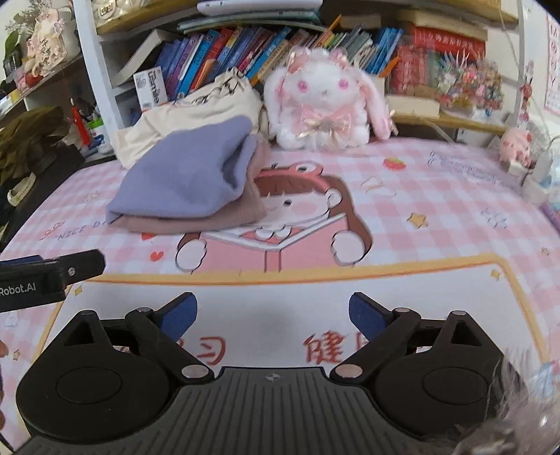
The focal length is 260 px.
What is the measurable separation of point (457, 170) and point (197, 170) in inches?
15.43

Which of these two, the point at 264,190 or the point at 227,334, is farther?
the point at 264,190

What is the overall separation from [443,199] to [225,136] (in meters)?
0.302

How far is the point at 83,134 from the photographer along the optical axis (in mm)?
523

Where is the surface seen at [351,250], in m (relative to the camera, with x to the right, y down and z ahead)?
(0.078, 0.016, 0.245)

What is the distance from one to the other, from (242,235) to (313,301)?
0.111 meters

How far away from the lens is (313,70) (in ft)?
1.086

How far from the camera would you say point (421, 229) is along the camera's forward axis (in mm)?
254

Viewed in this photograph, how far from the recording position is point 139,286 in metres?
0.240

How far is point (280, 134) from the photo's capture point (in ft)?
1.359

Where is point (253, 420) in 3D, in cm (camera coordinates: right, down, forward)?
(-0.4, 3.7, 4.2)

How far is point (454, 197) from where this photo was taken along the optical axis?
11.36 inches

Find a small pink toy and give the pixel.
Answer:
(516, 147)

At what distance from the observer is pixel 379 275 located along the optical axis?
0.715ft

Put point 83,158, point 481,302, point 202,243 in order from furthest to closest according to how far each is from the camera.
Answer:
point 83,158, point 202,243, point 481,302

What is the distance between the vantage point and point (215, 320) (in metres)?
0.202

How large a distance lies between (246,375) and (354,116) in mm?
409

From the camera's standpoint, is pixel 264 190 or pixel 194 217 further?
pixel 264 190
